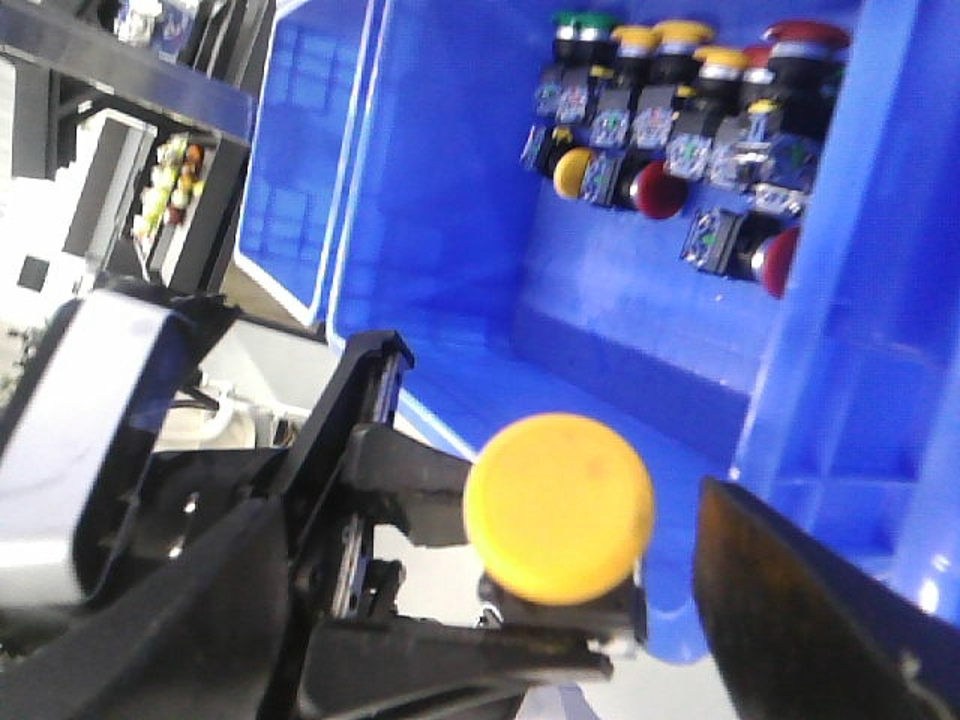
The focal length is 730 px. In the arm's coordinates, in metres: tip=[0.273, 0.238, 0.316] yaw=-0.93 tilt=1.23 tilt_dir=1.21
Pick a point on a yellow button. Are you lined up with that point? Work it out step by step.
Yellow button: pixel (558, 495)
Going straight down, the gripper lands at: (624, 567)
Offset right in the picture ≈ -0.008 m
Offset up in the picture ≈ 0.015 m
Picture right, in the arm's axes = (cos(yaw), sin(yaw)) = (cos(-0.93), sin(-0.93)) = (0.598, -0.802)
Picture up, in the arm's axes = (-sin(yaw), cos(yaw)) = (0.802, 0.598)
Move = offset right × picture right + offset up × picture up = -0.008 × (0.598, -0.802) + 0.015 × (0.802, 0.598) = (0.007, 0.015) m
New position = tip + move = (0.273, 0.238) + (0.007, 0.015) = (0.280, 0.253) m
Length of the move = √(0.007² + 0.015²) = 0.017 m
Lined up (within 0.02 m)? 0.017 < 0.02, so yes
